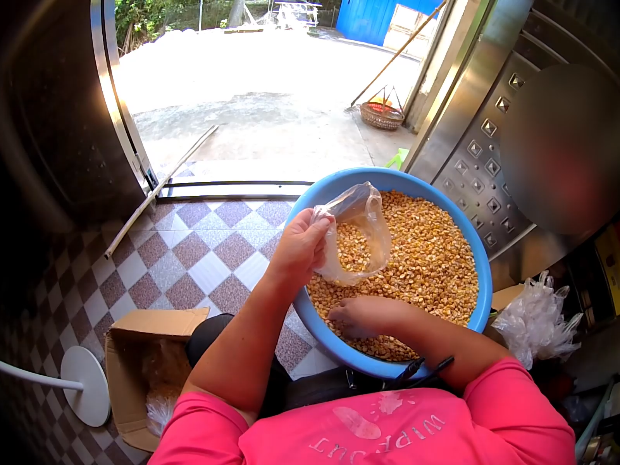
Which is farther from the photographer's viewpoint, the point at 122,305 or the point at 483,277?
the point at 122,305

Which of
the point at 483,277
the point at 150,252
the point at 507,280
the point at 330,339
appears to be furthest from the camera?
the point at 150,252

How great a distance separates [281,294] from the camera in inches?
12.25

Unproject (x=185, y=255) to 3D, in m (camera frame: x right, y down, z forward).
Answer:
(-0.519, 0.091, 0.894)

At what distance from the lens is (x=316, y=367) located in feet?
2.40

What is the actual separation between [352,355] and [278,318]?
121mm

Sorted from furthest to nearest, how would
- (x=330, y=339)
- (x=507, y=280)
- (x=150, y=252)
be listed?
(x=150, y=252)
(x=507, y=280)
(x=330, y=339)

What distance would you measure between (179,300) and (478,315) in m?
0.94

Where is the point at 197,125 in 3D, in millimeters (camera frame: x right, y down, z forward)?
(-989, -927, 1746)

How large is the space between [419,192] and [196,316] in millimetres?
674

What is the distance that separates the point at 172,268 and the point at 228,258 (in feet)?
0.82

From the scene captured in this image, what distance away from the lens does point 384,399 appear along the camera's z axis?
0.745 feet

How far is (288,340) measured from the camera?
2.531 ft

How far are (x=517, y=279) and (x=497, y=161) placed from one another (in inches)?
17.10

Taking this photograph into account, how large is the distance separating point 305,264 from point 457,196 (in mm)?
743

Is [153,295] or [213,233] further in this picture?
[213,233]

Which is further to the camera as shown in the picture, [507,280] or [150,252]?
[150,252]

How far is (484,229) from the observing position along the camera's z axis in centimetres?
69.1

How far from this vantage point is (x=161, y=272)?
32.56 inches

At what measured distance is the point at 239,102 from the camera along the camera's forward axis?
2.02m

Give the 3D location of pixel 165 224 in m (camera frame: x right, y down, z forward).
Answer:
(-0.664, -0.039, 0.948)

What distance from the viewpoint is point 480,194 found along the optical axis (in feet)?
2.17

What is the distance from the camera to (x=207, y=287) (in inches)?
32.65
